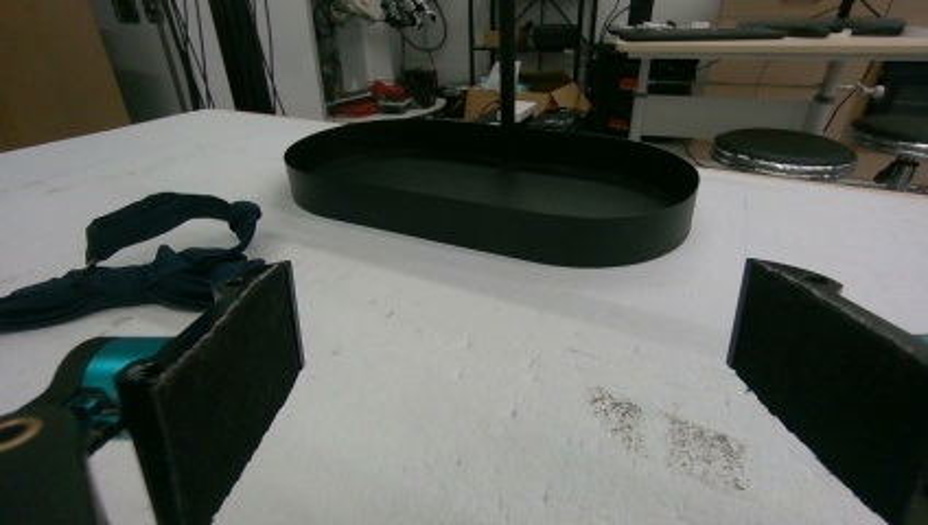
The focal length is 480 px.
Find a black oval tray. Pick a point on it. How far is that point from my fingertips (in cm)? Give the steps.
Where the fingertips would meet: pixel (500, 289), depth: about 11.2 cm
Black oval tray: pixel (552, 197), depth: about 34.3 cm
Ahead = object depth - fingertip depth = 34.3 - 11.2 = 23.1 cm
Right of the fingertips: about 5.5 cm
Down from the fingertips: about -5.3 cm
Straight-line distance = sqrt(ahead^2 + right^2 + down^2) = sqrt(23.1^2 + 5.5^2 + (-5.3)^2) = 24.3 cm
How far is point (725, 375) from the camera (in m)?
0.184
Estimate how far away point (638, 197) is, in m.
0.337
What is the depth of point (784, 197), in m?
0.333
